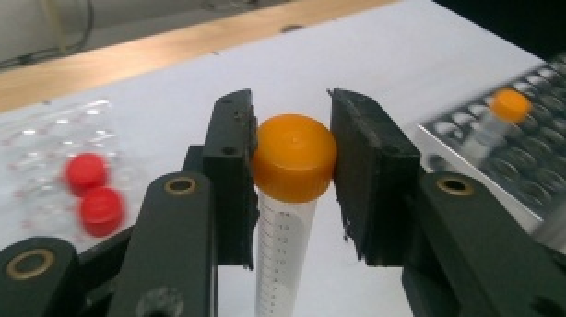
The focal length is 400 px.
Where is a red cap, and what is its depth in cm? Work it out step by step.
Position in the image: (102, 211)
Edges: (79, 217), (122, 206)
Size in the image = sqrt((122 - 79)**2 + (217 - 206)**2) = 44 px
Real size ~ 1.9 cm
Depth = focal length * real size / size in the image = 400 * 1.9 / 44 = 17.3 cm
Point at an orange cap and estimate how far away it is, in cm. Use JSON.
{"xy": [295, 155], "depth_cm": 9.9}
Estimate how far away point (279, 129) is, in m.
0.107
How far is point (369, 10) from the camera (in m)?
0.614
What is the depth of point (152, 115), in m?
0.406
